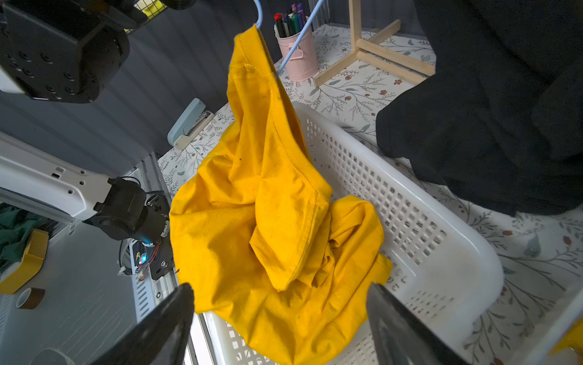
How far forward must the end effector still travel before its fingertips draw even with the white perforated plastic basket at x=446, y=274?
0.084 m
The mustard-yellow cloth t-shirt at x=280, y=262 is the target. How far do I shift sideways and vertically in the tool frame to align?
Left: 0.005 m, down: 0.112 m
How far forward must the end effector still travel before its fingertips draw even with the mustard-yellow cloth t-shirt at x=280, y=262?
0.121 m
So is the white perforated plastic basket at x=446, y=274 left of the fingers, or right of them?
Right
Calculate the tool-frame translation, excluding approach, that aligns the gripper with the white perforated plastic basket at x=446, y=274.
Right: 0.166 m, down: 0.086 m
